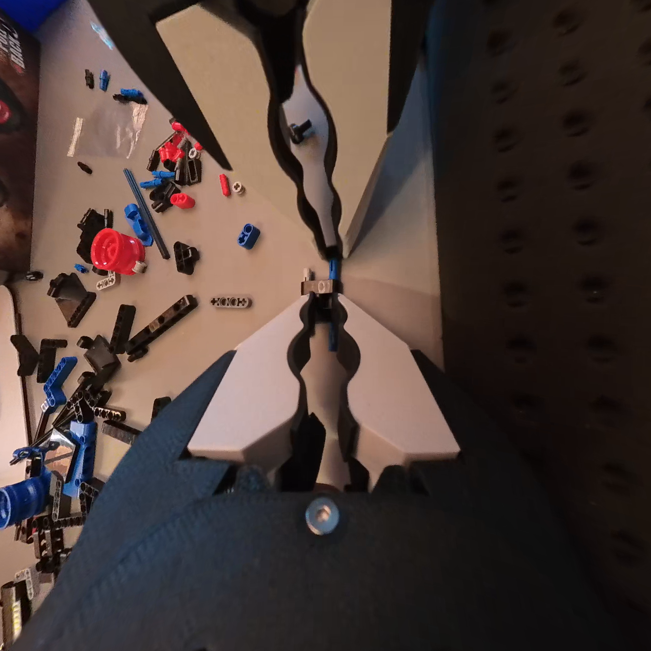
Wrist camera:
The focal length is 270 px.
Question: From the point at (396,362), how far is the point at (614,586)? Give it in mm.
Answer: Somewhere around 104 millimeters.

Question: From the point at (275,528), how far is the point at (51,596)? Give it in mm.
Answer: Somewhere around 36 millimeters.

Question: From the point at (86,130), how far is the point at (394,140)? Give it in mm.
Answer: Somewhere around 288 millimeters.

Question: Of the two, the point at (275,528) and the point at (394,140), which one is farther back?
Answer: My answer is the point at (394,140).

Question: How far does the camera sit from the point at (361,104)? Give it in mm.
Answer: 90 millimeters from the camera.

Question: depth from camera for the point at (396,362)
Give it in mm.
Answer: That's 89 millimeters.

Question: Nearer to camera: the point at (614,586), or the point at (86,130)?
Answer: The closer one is the point at (614,586).

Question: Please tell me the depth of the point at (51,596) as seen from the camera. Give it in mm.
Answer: About 43 millimeters.

